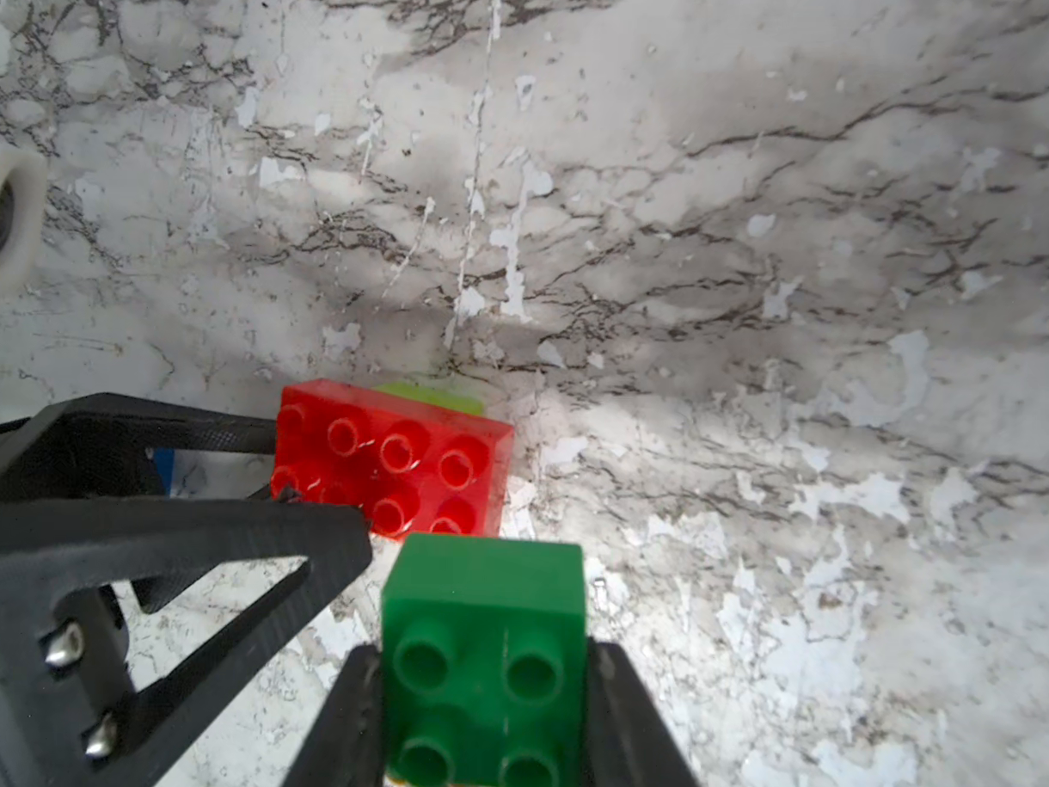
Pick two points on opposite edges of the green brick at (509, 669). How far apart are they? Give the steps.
Real size ≈ 2.8 cm
Edge pixels: (382, 663), (584, 673)
Size in the image = √((584 - 382)² + (673 - 663)²) = 202 px
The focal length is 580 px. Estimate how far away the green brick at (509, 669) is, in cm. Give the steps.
Depth = focal length × real size / size in the image = 580 × 2.8 / 202 = 8.0 cm
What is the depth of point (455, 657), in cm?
8.1
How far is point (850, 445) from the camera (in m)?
0.150
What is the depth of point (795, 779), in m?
0.159
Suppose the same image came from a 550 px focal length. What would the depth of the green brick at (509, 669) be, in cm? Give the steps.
Depth = focal length × real size / size in the image = 550 × 2.8 / 202 = 7.6 cm
